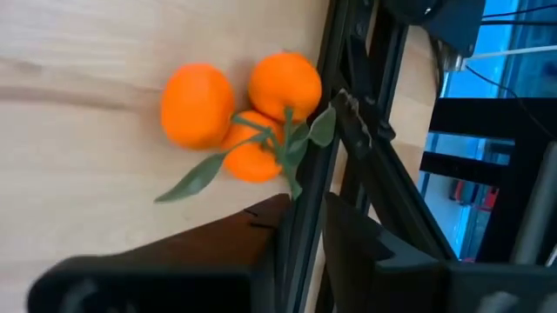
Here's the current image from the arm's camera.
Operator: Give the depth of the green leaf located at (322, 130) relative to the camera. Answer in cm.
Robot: About 19 centimetres.
